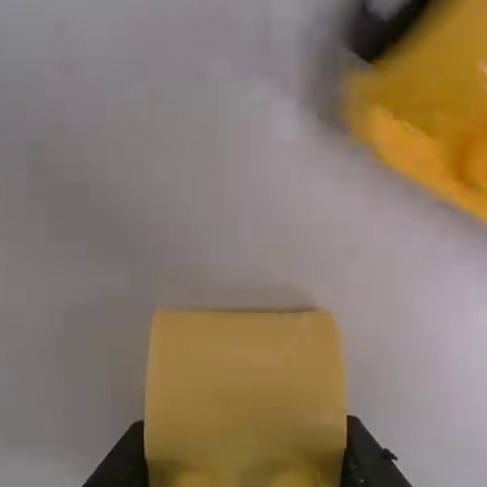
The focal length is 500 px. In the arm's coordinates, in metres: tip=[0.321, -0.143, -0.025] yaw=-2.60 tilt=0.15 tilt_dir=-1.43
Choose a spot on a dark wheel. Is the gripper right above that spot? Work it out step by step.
Dark wheel: at (403, 3)
Spot straight below the gripper: (243, 449)
Error right in the image ≈ 0.020 m
Error up in the image ≈ 0.074 m
Image right, in the arm's axes = (cos(yaw), sin(yaw)) = (cos(-2.60), sin(-2.60)) = (-0.857, -0.516)
Image up, in the arm's axes = (-sin(yaw), cos(yaw)) = (0.516, -0.857)
Move = error right × image right + error up × image up = 0.020 × (-0.857, -0.516) + 0.074 × (0.516, -0.857) = (0.021, -0.074) m
Target = tip + move = (0.321, -0.143) + (0.021, -0.074) = (0.342, -0.217) m
Length of the move = √(0.021² + (-0.074)²) = 0.077 m
Lined up (within 0.02 m)? 0.077 ≥ 0.02, so no
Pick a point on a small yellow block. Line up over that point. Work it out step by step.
Small yellow block: at (243, 391)
Spot straight below the gripper: (243, 449)
Error right in the image ≈ -0.001 m
Error up in the image ≈ 0.022 m
Image right, in the arm's axes = (cos(yaw), sin(yaw)) = (cos(-2.60), sin(-2.60)) = (-0.857, -0.516)
Image up, in the arm's axes = (-sin(yaw), cos(yaw)) = (0.516, -0.857)
Move = error right × image right + error up × image up = -0.001 × (-0.857, -0.516) + 0.022 × (0.516, -0.857) = (0.012, -0.018) m
Target = tip + move = (0.321, -0.143) + (0.012, -0.018) = (0.333, -0.161) m
Length of the move = √(0.012² + (-0.018)²) = 0.022 m
Lined up already (within 0.02 m)? 0.022 ≥ 0.02, so no
